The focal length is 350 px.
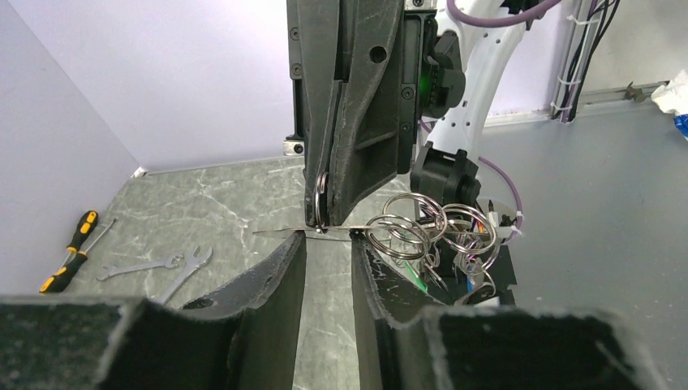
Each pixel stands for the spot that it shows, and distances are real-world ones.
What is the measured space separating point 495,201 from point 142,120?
78.6 cm

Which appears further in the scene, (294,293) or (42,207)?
(42,207)

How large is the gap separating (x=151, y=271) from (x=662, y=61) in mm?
1059

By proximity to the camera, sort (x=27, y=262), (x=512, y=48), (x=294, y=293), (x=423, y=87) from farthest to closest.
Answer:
(x=27, y=262), (x=512, y=48), (x=423, y=87), (x=294, y=293)

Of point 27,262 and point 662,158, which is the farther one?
point 27,262

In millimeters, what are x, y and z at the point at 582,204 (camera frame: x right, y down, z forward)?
(370, 11, 537)

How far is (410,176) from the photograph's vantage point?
18.92 inches

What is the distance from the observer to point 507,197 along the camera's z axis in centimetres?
57.7

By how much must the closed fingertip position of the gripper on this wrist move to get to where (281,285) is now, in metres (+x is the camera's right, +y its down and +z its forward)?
(-0.010, 0.005, -0.058)

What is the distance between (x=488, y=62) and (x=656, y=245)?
337mm

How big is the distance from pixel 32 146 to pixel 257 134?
430 millimetres

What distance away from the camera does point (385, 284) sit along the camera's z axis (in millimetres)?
89

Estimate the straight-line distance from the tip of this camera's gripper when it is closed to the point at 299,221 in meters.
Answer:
0.501

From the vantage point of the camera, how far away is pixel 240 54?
0.686 m

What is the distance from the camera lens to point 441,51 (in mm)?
303

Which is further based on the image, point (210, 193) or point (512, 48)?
point (210, 193)

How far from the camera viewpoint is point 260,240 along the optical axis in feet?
2.075

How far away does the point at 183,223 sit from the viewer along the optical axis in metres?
0.712

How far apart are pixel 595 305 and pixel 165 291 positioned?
0.638 meters

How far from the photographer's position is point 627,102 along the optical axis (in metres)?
0.679

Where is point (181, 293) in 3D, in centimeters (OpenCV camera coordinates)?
(-27.1, 16.2, 58.4)

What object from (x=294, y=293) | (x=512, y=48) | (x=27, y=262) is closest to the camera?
(x=294, y=293)

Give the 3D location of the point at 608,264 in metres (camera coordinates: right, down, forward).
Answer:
(0.353, 0.089, 0.462)

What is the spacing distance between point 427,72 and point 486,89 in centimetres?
19.2

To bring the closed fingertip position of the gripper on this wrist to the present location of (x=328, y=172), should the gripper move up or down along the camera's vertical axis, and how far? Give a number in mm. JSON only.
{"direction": "up", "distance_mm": 27}

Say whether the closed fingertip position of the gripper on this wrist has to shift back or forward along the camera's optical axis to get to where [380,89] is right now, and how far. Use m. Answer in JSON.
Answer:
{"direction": "forward", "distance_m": 0.027}

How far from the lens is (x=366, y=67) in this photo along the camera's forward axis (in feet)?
0.510
